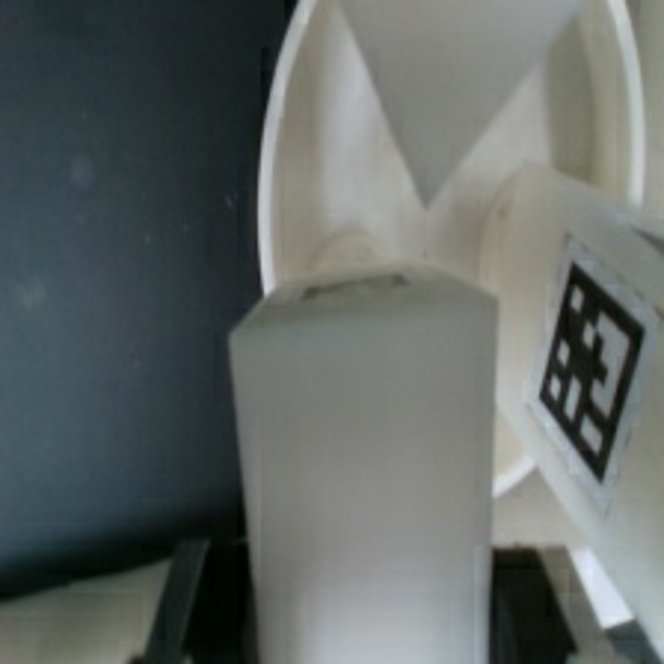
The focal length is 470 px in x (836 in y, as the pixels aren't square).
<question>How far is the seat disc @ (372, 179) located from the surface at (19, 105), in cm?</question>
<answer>10.7 cm</answer>
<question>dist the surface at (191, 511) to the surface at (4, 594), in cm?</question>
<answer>7.6 cm</answer>
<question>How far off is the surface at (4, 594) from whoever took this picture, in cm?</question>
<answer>17.8 cm</answer>
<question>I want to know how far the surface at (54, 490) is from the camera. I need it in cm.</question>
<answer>16.9 cm</answer>
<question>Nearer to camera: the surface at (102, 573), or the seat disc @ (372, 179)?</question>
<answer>The seat disc @ (372, 179)</answer>
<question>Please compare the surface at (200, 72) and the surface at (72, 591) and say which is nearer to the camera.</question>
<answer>The surface at (200, 72)</answer>
